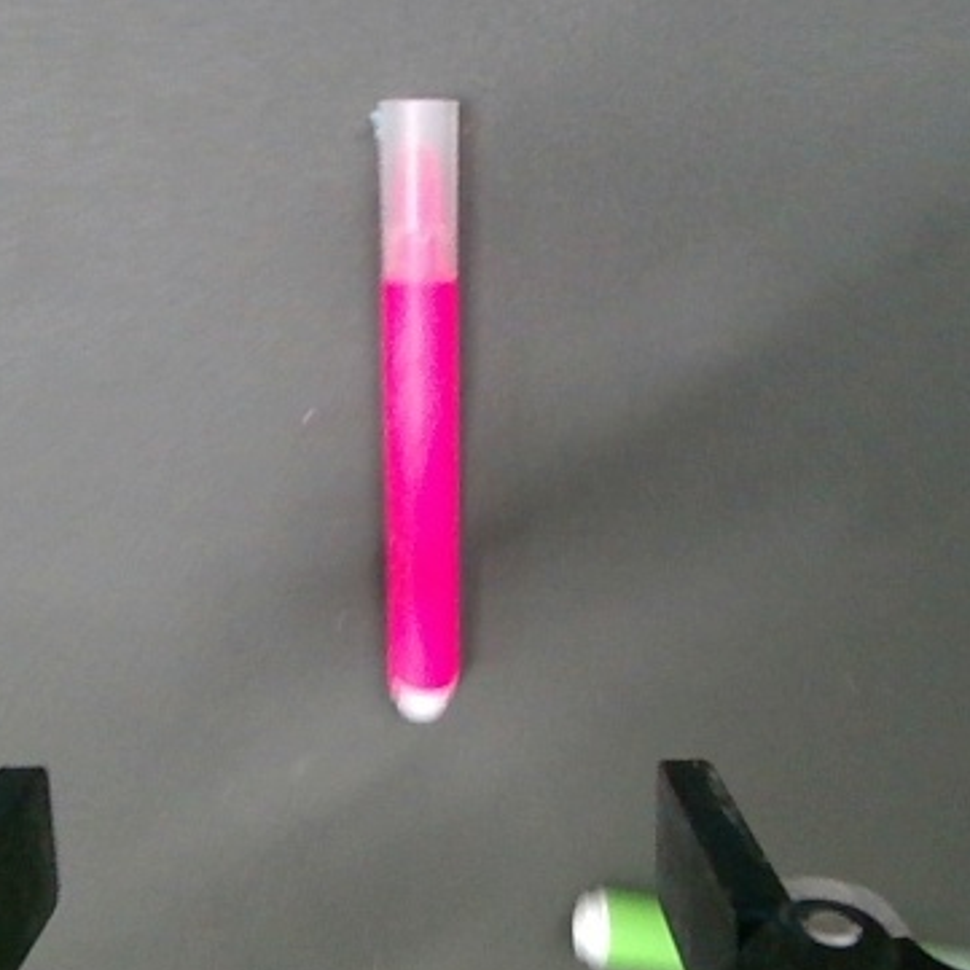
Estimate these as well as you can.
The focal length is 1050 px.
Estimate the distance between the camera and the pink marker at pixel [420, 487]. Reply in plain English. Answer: It's about 22.3 centimeters away.
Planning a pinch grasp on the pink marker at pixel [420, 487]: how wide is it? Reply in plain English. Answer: Probably around 1.7 centimeters.
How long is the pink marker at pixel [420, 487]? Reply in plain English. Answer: around 13.5 centimeters
